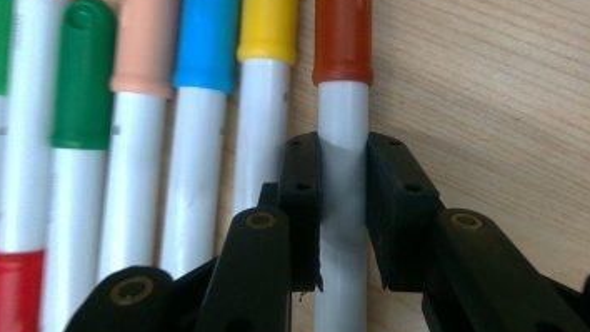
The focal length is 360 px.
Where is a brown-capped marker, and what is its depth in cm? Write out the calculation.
Position in the image: (340, 40)
Endpoints: (315, 16), (370, 16)
Size in the image = 370 - 315 = 55 px
Physical size: about 1.3 cm
Depth = focal length * physical size / size in the image = 360 * 1.3 / 55 = 8.5 cm
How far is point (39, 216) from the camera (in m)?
0.111
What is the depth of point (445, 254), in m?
0.065
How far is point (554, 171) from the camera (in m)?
0.112
